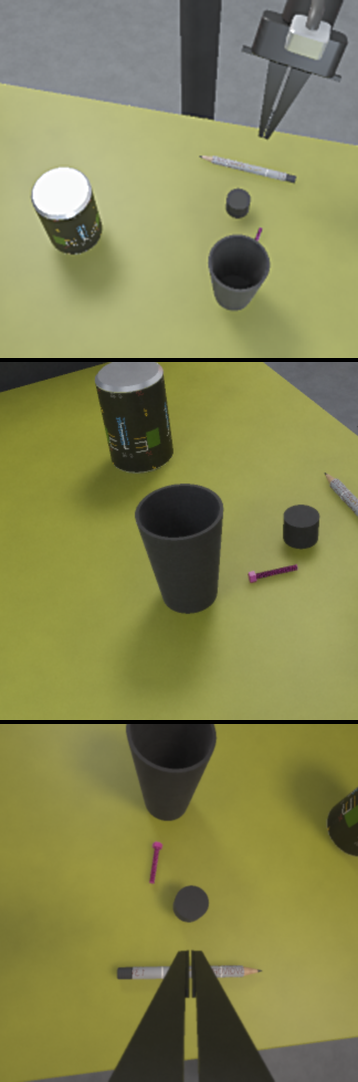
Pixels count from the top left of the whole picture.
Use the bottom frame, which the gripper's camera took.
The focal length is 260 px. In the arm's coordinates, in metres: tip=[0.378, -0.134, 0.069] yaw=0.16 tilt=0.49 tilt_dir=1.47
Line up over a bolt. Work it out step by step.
Bolt: pixel (155, 860)
Going straight down, the gripper lands at: (175, 952)
Gap right in the picture ≈ -0.022 m
Gap up in the picture ≈ 0.097 m
Picture right, in the arm's axes = (cos(yaw), sin(yaw)) = (cos(0.16), sin(0.16)) = (0.987, 0.159)
Picture up, in the arm's axes = (-sin(yaw), cos(yaw)) = (-0.159, 0.987)
Move = gap right × picture right + gap up × picture up = -0.022 × (0.987, 0.159) + 0.097 × (-0.159, 0.987) = (-0.037, 0.092) m
New position = tip + move = (0.378, -0.134) + (-0.037, 0.092) = (0.341, -0.042) m
Distance to move = √((-0.037)² + 0.092²) = 0.099 m
Lined up already (within 0.02 m)? 0.099 ≥ 0.02, so no
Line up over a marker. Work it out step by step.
Marker: pixel (161, 971)
Going straight down, the gripper lands at: (175, 952)
Gap right in the picture ≈ -0.014 m
Gap up in the picture ≈ -0.018 m
Picture right, in the arm's axes = (cos(yaw), sin(yaw)) = (cos(0.16), sin(0.16)) = (0.987, 0.159)
Picture up, in the arm's axes = (-sin(yaw), cos(yaw)) = (-0.159, 0.987)
Move = gap right × picture right + gap up × picture up = -0.014 × (0.987, 0.159) + (-0.018) × (-0.159, 0.987) = (-0.011, -0.020) m
New position = tip + move = (0.378, -0.134) + (-0.011, -0.020) = (0.367, -0.154) m
Distance to move = √((-0.011)² + (-0.020)²) = 0.023 m
Lined up already (within 0.02 m)? 0.023 ≥ 0.02, so no
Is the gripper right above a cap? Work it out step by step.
Cap: pixel (190, 904)
Going straight down, the gripper lands at: (175, 952)
Gap right in the picture ≈ 0.012 m
Gap up in the picture ≈ 0.046 m
Picture right, in the arm's axes = (cos(yaw), sin(yaw)) = (cos(0.16), sin(0.16)) = (0.987, 0.159)
Picture up, in the arm's axes = (-sin(yaw), cos(yaw)) = (-0.159, 0.987)
Move = gap right × picture right + gap up × picture up = 0.012 × (0.987, 0.159) + 0.046 × (-0.159, 0.987) = (0.005, 0.047) m
New position = tip + move = (0.378, -0.134) + (0.005, 0.047) = (0.383, -0.087) m
Distance to move = √(0.005² + 0.047²) = 0.047 m
Lined up (within 0.02 m)? 0.047 ≥ 0.02, so no
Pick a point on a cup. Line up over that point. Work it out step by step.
Cup: pixel (169, 753)
Going straight down, the gripper lands at: (175, 952)
Gap right in the picture ≈ -0.009 m
Gap up in the picture ≈ 0.198 m
Picture right, in the arm's axes = (cos(yaw), sin(yaw)) = (cos(0.16), sin(0.16)) = (0.987, 0.159)
Picture up, in the arm's axes = (-sin(yaw), cos(yaw)) = (-0.159, 0.987)
Move = gap right × picture right + gap up × picture up = -0.009 × (0.987, 0.159) + 0.198 × (-0.159, 0.987) = (-0.040, 0.194) m
New position = tip + move = (0.378, -0.134) + (-0.040, 0.194) = (0.338, 0.060) m
Distance to move = √((-0.040)² + 0.194²) = 0.198 m
Lined up already (within 0.02 m)? 0.198 ≥ 0.02, so no
